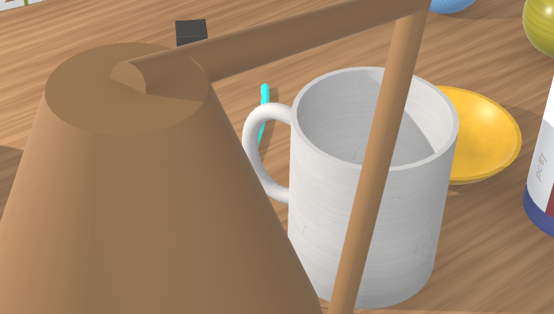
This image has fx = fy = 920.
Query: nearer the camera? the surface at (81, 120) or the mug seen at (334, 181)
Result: the surface at (81, 120)
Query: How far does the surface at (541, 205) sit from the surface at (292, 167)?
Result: roughly 173 mm
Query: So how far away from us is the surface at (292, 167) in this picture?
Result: roughly 511 mm
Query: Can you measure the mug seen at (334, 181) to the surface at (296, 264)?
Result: roughly 212 mm
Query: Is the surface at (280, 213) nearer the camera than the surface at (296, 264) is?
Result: no
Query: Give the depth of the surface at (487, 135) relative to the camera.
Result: roughly 647 mm
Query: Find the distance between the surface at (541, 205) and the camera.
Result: roughly 579 mm
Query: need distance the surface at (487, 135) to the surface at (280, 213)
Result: roughly 162 mm
